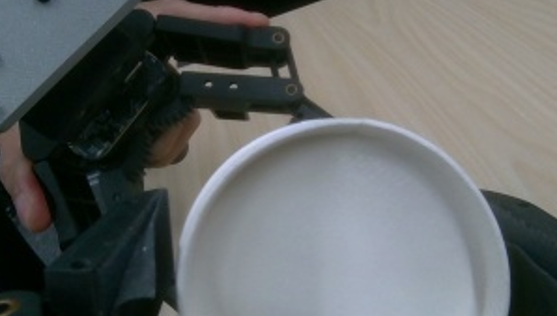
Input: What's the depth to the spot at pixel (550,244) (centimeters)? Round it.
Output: ~7 cm
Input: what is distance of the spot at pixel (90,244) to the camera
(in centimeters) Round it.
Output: ~7 cm
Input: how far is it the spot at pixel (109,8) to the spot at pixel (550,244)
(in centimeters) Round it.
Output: ~11 cm
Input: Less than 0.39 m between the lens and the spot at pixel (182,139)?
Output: yes
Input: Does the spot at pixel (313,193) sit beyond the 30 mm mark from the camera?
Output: yes
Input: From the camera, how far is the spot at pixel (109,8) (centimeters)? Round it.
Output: ~10 cm
